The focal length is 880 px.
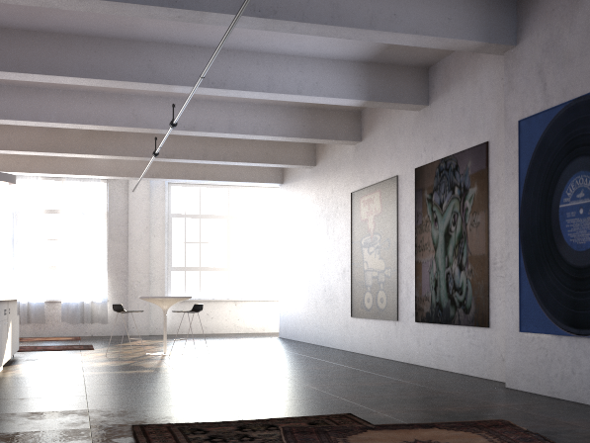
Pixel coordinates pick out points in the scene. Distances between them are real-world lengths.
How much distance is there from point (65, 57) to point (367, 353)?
20.9 ft

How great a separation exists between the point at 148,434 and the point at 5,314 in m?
6.14

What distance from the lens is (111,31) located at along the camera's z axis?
34.3ft

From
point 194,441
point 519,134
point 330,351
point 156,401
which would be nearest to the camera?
point 194,441

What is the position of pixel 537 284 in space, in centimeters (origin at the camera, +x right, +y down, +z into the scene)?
(231, 59, 816)

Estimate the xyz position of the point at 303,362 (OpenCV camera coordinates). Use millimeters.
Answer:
(127, 2004, 12441)

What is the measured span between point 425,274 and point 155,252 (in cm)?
1159

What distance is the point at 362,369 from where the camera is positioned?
36.6ft

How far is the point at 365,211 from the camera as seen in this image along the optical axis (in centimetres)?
1413

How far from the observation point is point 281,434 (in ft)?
19.1

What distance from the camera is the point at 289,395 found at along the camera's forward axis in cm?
837

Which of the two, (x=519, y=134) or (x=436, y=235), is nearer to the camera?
(x=519, y=134)

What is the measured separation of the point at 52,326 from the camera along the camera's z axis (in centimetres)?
2127

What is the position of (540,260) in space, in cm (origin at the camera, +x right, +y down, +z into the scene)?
(232, 36, 812)

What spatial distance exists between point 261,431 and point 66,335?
16201 mm

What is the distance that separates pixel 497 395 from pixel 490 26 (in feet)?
12.0

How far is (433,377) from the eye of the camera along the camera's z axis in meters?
9.93

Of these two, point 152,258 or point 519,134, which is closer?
point 519,134

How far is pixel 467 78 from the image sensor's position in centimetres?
1043

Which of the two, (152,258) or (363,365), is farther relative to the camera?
(152,258)

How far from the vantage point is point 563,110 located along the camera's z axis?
780 centimetres

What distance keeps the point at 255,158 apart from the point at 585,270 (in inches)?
405

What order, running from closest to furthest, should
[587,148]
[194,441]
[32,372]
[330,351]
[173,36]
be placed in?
[194,441], [587,148], [173,36], [32,372], [330,351]
